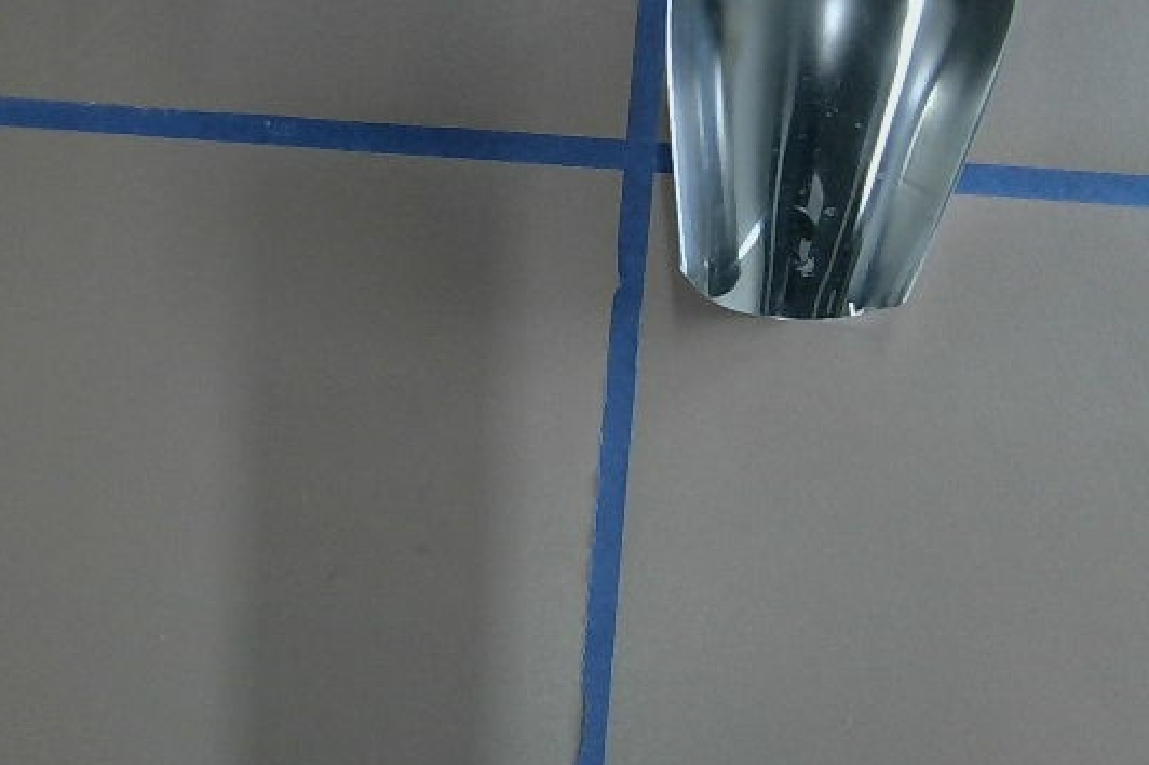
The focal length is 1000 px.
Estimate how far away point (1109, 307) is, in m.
0.320
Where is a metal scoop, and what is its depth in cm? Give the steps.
Position in the image: (841, 63)
Opposite edges: (666, 28), (1009, 28)
Span in the image = 1009 - 666 = 343 px
Actual span ≈ 9.6 cm
Depth = focal length × actual span / span in the image = 1000 × 9.6 / 343 = 28.0 cm
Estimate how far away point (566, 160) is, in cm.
33.2
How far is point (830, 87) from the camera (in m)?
0.297
